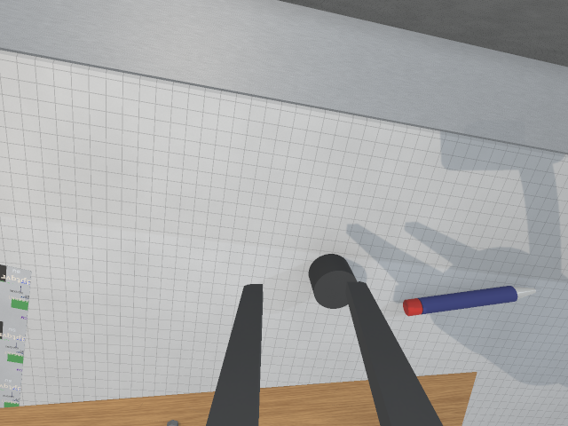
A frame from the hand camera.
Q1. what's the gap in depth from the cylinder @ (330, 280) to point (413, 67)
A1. About 653 mm.

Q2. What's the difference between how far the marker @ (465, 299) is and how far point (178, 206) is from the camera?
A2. About 42 mm.

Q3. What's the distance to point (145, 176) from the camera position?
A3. About 237 mm.

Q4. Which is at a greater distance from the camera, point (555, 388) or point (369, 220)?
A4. Point (555, 388).

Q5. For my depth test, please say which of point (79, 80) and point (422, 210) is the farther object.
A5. Point (422, 210).

